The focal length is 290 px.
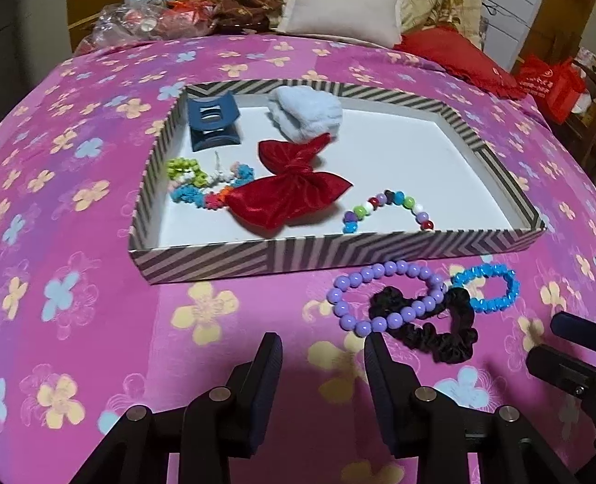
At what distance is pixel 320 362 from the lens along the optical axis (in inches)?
5.76

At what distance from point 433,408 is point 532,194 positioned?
1.228 ft

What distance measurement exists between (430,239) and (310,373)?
4.33 inches

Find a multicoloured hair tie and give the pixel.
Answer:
[206, 184]

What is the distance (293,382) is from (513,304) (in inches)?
7.26

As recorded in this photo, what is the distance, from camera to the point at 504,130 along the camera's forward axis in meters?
0.408

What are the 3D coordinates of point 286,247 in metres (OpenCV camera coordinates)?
(-0.006, 0.003, 0.150)

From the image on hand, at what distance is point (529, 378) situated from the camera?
0.139 metres

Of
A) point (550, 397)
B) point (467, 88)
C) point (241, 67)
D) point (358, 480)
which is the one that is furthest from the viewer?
point (467, 88)

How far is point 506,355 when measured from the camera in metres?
0.151

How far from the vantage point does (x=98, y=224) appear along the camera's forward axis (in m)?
0.190

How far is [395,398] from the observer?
0.233 feet

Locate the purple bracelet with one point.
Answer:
(386, 297)

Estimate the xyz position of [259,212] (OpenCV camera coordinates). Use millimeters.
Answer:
(-24, -19, 179)

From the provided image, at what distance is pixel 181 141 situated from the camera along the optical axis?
0.809 ft

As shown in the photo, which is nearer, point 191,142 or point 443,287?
point 443,287

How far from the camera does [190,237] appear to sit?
18.6 centimetres

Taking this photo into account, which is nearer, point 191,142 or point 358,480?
point 358,480

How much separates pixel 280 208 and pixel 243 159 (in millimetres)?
87
